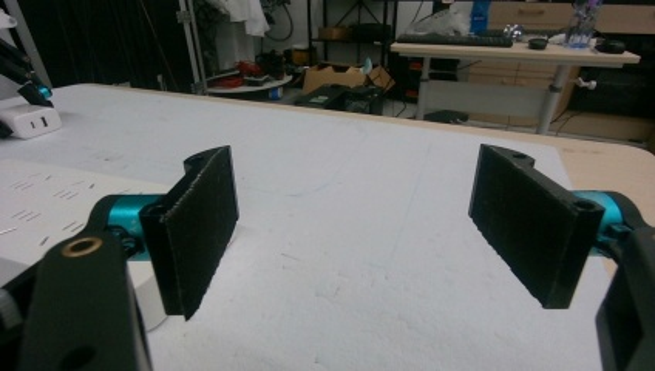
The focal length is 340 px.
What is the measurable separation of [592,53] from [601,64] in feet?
0.181

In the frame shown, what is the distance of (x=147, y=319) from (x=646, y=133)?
2.764 meters

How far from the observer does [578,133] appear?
2131 millimetres

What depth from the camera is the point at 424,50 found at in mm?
1275

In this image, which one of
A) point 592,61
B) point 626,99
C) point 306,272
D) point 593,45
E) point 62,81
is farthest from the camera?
point 626,99

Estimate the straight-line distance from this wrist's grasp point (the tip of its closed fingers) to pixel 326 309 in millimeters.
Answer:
86

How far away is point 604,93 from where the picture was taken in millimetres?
1993

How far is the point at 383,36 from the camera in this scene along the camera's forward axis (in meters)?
2.940

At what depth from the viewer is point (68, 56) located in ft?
4.794

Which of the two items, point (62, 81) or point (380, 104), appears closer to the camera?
point (62, 81)

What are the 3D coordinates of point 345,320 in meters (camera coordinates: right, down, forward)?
(0.010, 0.069, 0.170)

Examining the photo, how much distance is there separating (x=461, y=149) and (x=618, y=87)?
7.621 ft

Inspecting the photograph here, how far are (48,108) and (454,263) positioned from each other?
0.497m

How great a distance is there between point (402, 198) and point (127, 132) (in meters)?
0.345

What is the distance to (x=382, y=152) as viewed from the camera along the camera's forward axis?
34.8 cm

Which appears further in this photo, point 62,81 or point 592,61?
point 62,81

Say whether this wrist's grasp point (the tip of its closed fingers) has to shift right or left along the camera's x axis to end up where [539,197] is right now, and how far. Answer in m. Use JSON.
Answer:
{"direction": "right", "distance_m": 0.047}

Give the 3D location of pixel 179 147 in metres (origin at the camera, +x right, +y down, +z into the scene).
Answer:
(-0.159, -0.042, 0.364)

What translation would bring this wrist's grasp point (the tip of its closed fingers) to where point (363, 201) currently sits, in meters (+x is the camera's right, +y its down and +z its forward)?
(0.021, 0.004, 0.154)

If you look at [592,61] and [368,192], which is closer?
[368,192]

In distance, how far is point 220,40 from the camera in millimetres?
2834

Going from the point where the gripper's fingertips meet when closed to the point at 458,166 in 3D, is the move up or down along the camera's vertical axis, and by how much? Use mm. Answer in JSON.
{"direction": "up", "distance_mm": 27}

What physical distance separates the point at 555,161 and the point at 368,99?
1.499 m

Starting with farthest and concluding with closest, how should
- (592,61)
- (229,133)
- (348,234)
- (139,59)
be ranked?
1. (139,59)
2. (592,61)
3. (229,133)
4. (348,234)

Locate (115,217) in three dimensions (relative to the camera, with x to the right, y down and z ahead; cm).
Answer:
(-5.2, 0.8, 8.1)

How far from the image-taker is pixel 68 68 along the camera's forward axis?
147.2 centimetres

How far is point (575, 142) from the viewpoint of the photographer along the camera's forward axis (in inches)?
16.12
